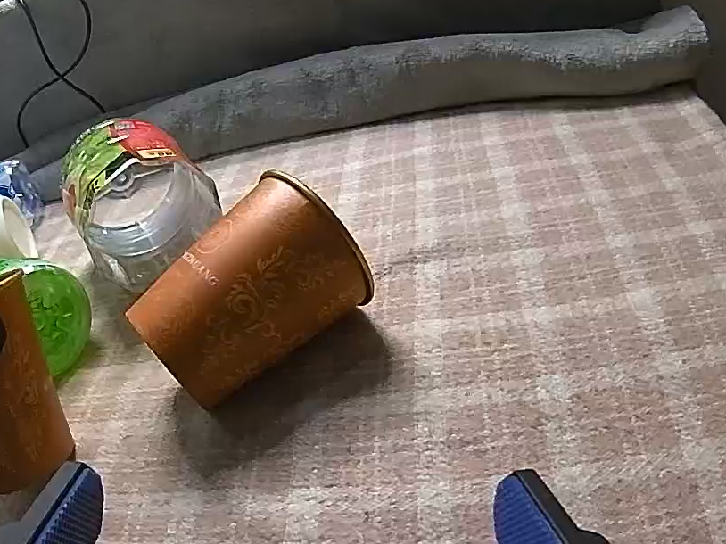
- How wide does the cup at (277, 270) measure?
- 5.7 centimeters
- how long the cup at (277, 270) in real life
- 8.4 centimeters
